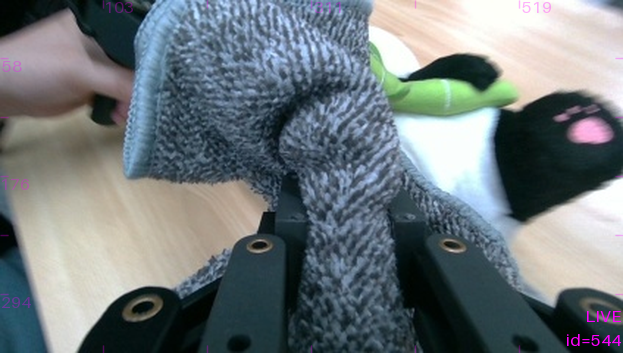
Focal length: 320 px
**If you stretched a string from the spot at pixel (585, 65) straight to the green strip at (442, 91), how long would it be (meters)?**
~0.251 meters

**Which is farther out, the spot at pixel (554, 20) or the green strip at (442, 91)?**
the spot at pixel (554, 20)

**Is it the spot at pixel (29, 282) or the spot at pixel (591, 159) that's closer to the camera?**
the spot at pixel (591, 159)

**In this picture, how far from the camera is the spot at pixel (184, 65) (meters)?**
~0.078 meters

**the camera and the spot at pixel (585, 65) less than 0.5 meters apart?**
yes

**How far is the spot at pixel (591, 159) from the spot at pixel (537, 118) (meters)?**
~0.027 meters

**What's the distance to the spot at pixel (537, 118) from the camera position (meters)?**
~0.146 meters

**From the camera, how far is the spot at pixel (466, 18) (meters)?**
~0.363 meters

